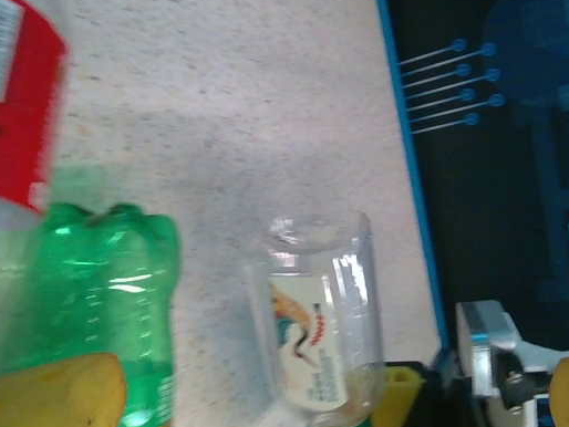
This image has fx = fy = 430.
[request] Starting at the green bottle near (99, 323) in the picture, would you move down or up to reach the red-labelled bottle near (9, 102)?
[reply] Up.
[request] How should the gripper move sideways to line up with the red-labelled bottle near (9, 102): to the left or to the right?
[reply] Left.
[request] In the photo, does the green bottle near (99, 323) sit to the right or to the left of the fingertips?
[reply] Left.
